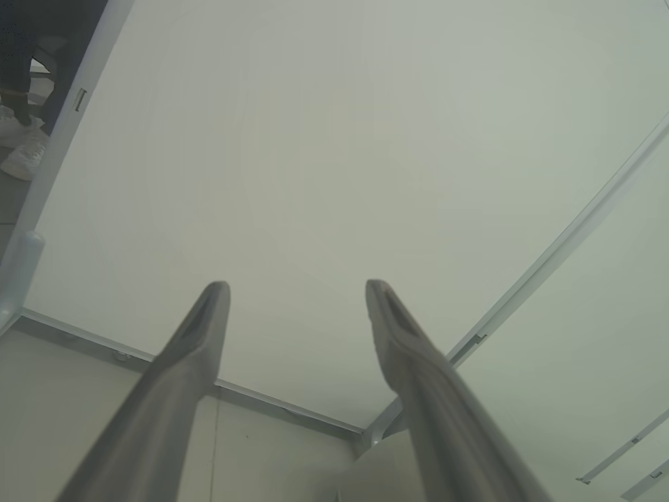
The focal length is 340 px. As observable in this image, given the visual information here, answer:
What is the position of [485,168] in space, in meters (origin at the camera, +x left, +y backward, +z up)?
(-0.308, -0.725, 0.168)

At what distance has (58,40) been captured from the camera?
110.3cm

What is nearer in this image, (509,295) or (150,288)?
(150,288)

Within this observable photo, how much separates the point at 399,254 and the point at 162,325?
0.54 metres

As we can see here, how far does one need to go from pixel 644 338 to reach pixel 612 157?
0.68 meters

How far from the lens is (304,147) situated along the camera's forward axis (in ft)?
2.02

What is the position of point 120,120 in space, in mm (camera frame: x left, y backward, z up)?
(341, -520, 210)

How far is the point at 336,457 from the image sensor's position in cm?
93.5

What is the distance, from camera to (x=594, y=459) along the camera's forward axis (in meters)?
1.39

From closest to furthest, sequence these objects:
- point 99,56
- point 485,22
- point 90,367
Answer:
point 99,56
point 485,22
point 90,367

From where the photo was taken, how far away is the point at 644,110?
2.456 feet

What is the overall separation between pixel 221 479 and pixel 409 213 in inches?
26.76

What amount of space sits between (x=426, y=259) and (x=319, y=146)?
35.5 cm

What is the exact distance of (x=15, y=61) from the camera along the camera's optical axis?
108.3 cm

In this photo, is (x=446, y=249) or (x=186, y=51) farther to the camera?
(x=446, y=249)

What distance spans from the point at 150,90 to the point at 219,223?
243mm

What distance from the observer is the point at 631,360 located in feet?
3.72

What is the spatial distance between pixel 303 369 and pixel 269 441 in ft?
0.68

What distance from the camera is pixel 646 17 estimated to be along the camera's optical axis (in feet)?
2.16

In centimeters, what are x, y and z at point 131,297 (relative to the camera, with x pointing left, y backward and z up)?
(40.7, -64.4, -9.3)

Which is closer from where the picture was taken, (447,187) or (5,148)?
(447,187)

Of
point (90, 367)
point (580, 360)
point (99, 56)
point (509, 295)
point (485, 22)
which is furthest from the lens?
point (580, 360)

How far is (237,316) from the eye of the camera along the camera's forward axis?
0.72 metres
